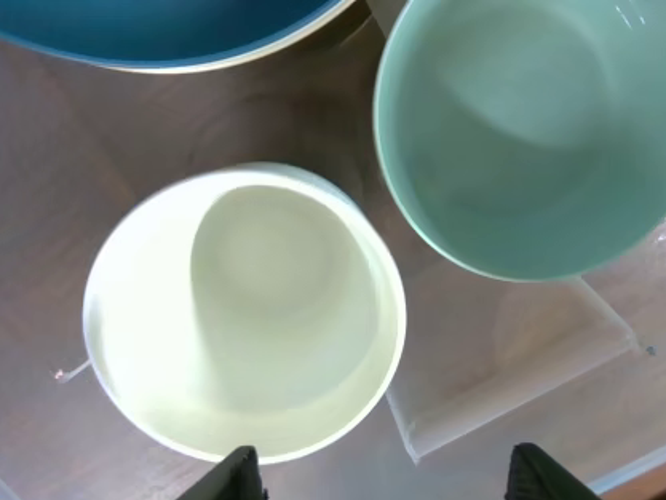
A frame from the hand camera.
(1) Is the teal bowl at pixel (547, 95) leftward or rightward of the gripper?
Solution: right
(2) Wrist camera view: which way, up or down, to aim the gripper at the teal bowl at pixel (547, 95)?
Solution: up
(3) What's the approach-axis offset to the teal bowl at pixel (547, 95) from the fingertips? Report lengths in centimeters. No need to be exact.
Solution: 19
